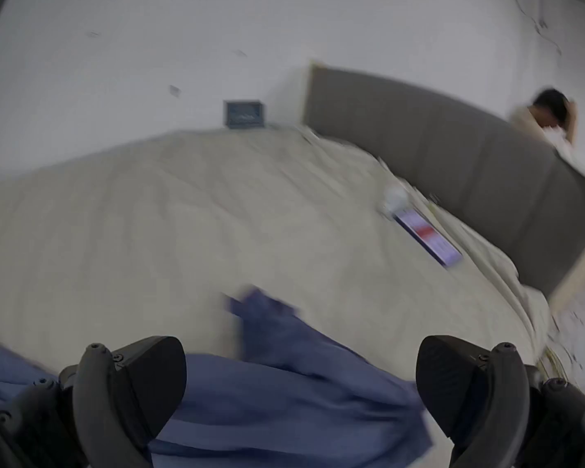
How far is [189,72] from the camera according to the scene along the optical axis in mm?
721

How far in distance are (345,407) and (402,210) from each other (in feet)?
1.461

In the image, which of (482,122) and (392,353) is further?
(482,122)

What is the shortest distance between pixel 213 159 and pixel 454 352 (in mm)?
642

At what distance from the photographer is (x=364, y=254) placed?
1.285 ft

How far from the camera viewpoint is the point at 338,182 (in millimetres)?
571

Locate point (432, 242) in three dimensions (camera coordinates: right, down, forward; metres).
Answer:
(0.300, 0.020, 0.439)

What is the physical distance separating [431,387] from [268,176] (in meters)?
0.534

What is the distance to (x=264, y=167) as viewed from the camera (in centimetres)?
59.1

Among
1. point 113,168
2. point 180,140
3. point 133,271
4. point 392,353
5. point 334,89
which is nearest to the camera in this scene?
point 392,353

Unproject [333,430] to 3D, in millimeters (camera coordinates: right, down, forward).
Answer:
(36, 184, 164)

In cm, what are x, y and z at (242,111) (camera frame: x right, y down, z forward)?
(-23.1, -54.9, 93.4)

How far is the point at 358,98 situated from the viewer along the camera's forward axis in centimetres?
70.1

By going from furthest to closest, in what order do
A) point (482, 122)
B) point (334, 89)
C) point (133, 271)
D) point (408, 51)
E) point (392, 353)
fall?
point (408, 51) > point (334, 89) > point (482, 122) > point (133, 271) > point (392, 353)

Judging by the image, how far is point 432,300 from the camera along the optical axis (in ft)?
1.094

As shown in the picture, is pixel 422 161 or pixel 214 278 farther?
pixel 422 161

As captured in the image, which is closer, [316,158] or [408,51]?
[316,158]

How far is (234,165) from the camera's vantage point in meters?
0.579

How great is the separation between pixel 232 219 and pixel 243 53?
80.9cm

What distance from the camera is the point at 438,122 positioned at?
1.565ft

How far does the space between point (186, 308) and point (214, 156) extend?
0.469 m

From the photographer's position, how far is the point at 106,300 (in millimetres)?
245

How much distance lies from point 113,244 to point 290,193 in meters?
0.367
